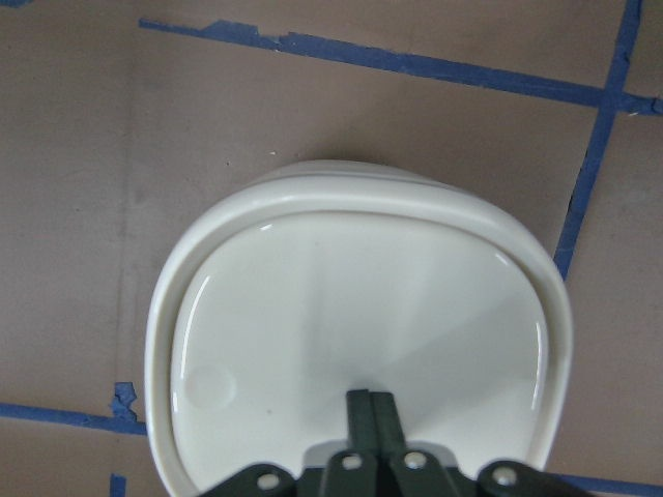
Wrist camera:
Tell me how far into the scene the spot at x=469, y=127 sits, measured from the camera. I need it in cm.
~25.9 centimeters
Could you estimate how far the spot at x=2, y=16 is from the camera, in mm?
~243 millimeters
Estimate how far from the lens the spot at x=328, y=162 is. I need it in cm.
~25.2 centimeters
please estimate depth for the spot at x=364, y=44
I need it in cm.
~24.8 centimeters
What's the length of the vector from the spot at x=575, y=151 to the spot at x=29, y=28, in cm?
~29.5 centimeters
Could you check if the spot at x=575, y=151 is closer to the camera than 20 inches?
Yes
